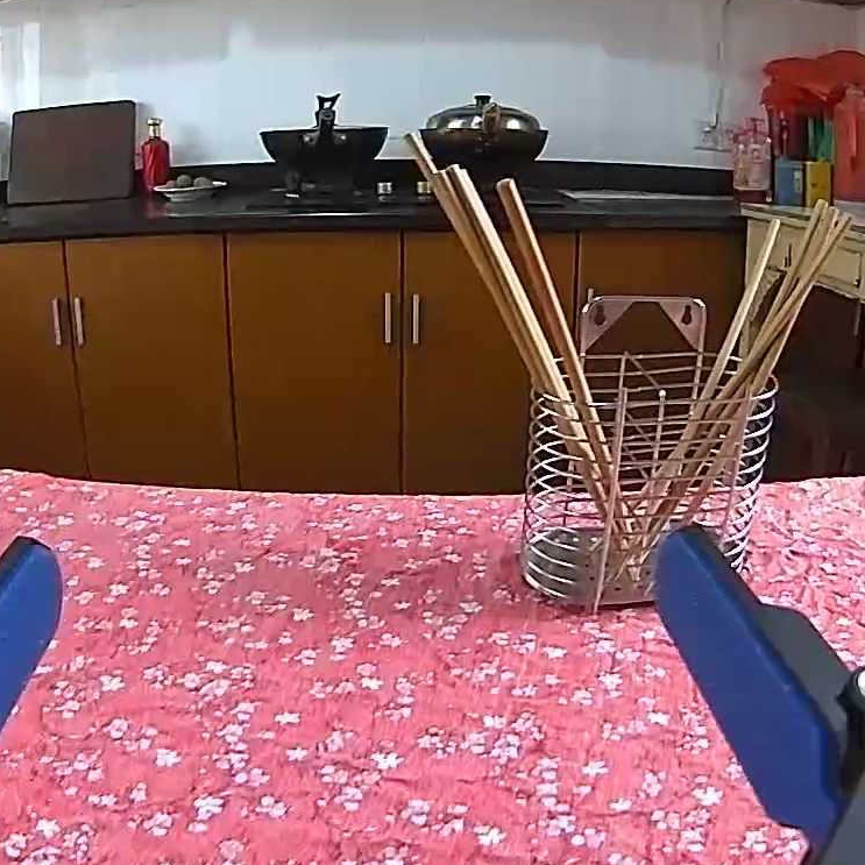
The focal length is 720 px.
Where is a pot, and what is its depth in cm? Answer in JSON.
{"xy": [488, 130], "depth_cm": 156.5}
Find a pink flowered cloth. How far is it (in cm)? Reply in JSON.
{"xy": [313, 802], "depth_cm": 24.6}
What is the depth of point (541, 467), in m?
0.40
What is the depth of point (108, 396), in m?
1.58
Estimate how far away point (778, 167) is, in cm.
177.5
